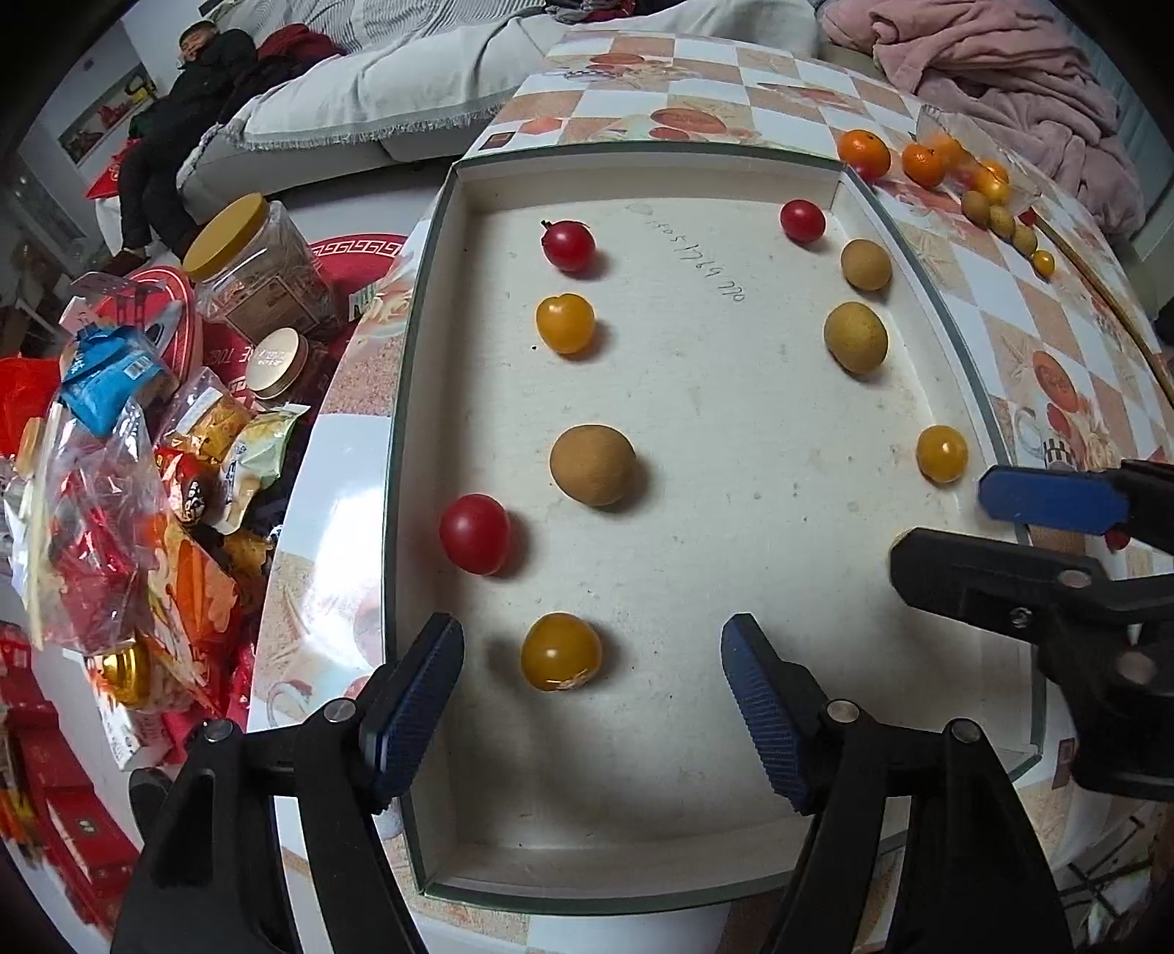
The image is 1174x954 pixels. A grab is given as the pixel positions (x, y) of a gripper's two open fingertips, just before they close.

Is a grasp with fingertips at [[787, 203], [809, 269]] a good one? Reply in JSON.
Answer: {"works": true}

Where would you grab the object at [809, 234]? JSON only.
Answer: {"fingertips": [[782, 255], [828, 222]]}

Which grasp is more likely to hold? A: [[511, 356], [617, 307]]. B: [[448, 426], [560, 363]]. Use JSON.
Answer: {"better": "A", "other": "finger_hits_object"}

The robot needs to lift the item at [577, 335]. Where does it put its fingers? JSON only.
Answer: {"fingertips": [[492, 342], [643, 329]]}

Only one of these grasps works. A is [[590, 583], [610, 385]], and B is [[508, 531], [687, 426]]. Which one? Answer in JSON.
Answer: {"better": "A", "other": "blocked"}

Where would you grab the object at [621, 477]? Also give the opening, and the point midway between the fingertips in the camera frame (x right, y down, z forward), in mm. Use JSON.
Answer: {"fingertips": [[522, 484], [668, 469]], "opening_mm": 47, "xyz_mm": [1, -8, 144]}

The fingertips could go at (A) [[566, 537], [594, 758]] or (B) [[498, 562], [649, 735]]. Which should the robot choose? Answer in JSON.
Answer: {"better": "A", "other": "blocked"}

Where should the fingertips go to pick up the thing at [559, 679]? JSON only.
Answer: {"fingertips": [[547, 579], [579, 721]]}

